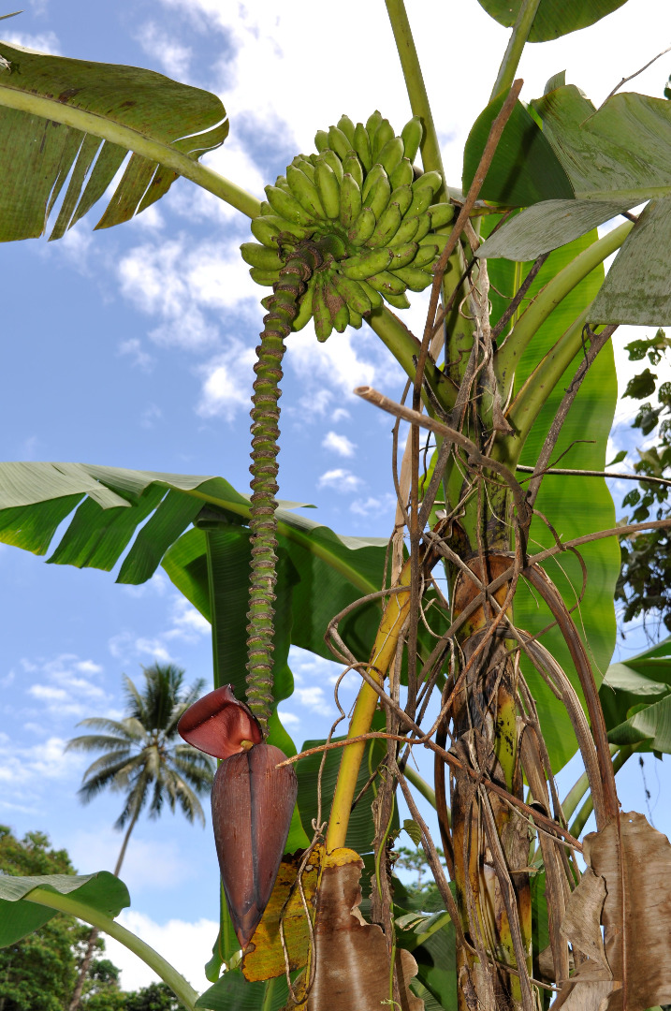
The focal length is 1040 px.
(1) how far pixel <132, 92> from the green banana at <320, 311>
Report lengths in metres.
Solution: 0.6 m
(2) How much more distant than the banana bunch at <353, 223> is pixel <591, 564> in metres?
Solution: 0.8 m
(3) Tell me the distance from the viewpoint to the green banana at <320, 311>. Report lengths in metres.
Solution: 1.6 m
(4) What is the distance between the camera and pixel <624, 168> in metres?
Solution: 1.5 m
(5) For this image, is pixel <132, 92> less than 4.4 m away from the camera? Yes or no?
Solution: yes
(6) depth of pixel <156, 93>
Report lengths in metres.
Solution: 1.9 m
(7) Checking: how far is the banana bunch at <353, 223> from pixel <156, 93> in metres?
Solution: 0.6 m
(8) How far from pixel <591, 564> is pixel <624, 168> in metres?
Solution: 1.1 m
